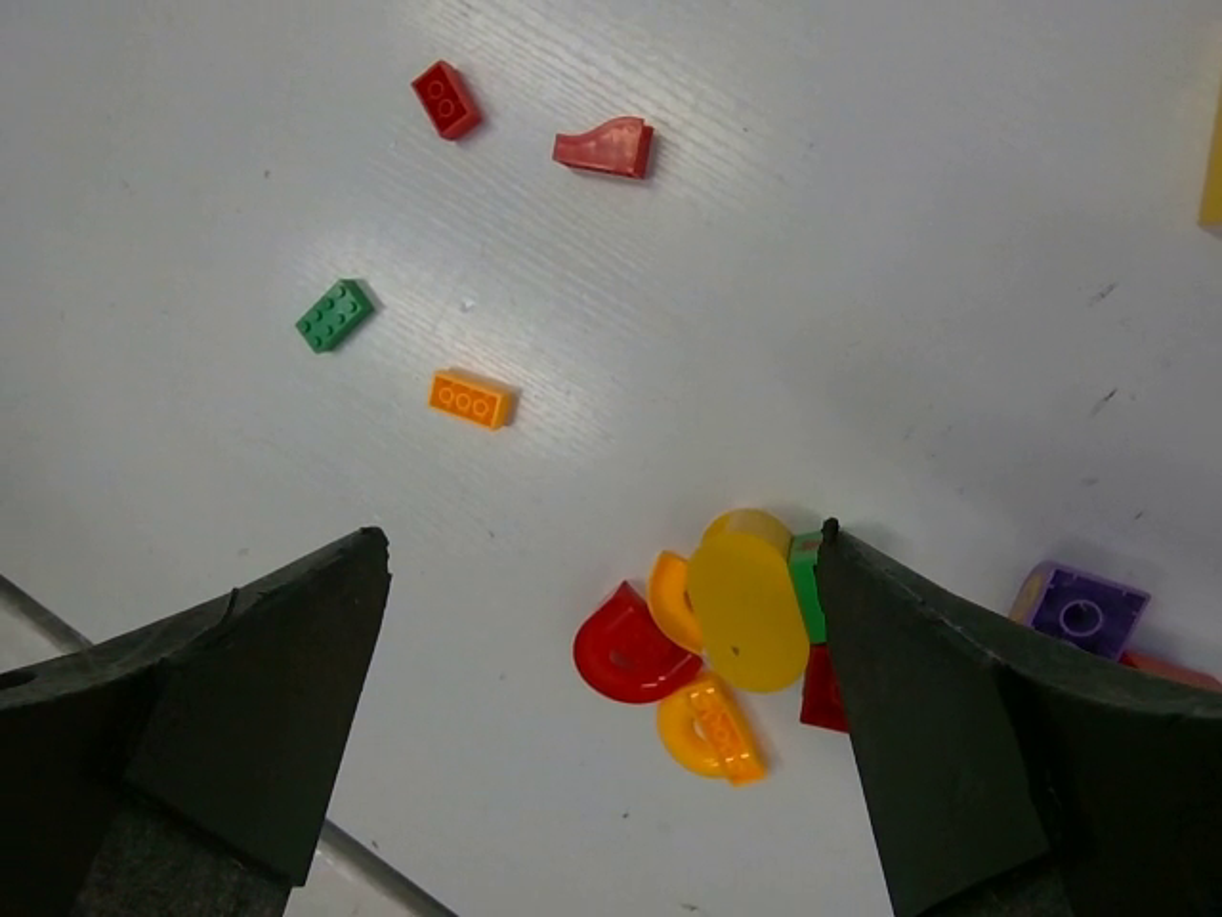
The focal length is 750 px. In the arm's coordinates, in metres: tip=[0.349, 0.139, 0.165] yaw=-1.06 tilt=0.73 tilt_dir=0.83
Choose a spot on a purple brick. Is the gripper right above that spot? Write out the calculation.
Purple brick: pixel (1083, 610)
Going straight down, the gripper lands at: (721, 429)
Gap right in the picture ~ 0.129 m
Gap up in the picture ~ -0.054 m
Picture right, in the arm's axes = (cos(yaw), sin(yaw)) = (cos(-1.06), sin(-1.06)) = (0.489, -0.872)
Picture up, in the arm's axes = (-sin(yaw), cos(yaw)) = (0.872, 0.489)
Move = gap right * picture right + gap up * picture up = 0.129 * (0.489, -0.872) + (-0.054) * (0.872, 0.489) = (0.016, -0.139) m
New position = tip + move = (0.349, 0.139) + (0.016, -0.139) = (0.365, 0.000) m
Length of the move = sqrt(0.016**2 + (-0.139)**2) = 0.140 m
Lined up (within 0.02 m)? 0.140 >= 0.02, so no
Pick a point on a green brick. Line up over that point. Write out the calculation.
Green brick: pixel (346, 306)
Going straight down, the gripper lands at: (721, 429)
Gap right in the picture ~ -0.158 m
Gap up in the picture ~ 0.047 m
Picture right, in the arm's axes = (cos(yaw), sin(yaw)) = (cos(-1.06), sin(-1.06)) = (0.489, -0.872)
Picture up, in the arm's axes = (-sin(yaw), cos(yaw)) = (0.872, 0.489)
Move = gap right * picture right + gap up * picture up = -0.158 * (0.489, -0.872) + 0.047 * (0.872, 0.489) = (-0.036, 0.161) m
New position = tip + move = (0.349, 0.139) + (-0.036, 0.161) = (0.313, 0.300) m
Length of the move = sqrt((-0.036)**2 + 0.161**2) = 0.165 m
Lined up to begin with (within 0.02 m)? 0.165 >= 0.02, so no
